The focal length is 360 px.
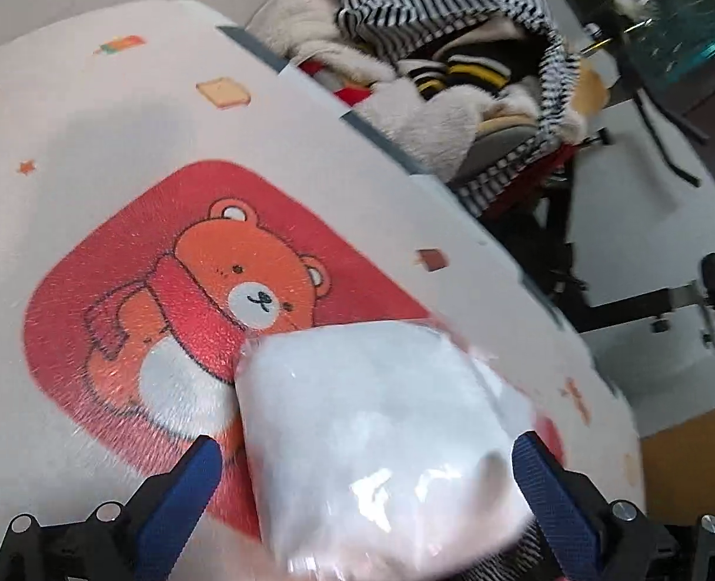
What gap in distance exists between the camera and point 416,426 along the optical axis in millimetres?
115

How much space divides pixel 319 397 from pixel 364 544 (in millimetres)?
53

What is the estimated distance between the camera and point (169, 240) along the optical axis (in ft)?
0.54

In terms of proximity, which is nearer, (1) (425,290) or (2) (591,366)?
(1) (425,290)

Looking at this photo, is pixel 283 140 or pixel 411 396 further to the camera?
pixel 283 140

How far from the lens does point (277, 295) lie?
18.6 cm

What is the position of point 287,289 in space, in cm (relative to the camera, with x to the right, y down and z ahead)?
(-3.7, -0.1, 19.2)

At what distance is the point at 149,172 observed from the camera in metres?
0.18

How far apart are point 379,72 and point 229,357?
0.57 m

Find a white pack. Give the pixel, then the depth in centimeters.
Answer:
(373, 447), 10.8 centimeters

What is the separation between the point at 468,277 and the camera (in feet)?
1.02

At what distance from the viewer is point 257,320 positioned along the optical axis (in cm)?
17.1

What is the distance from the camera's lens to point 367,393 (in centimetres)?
12.4

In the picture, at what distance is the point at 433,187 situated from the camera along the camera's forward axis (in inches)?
14.46

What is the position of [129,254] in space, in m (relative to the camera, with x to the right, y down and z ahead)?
(-0.108, -0.020, 0.147)

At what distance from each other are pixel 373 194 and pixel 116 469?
0.26 meters

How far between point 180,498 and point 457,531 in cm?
8.8

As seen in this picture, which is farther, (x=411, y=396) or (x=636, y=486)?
(x=636, y=486)
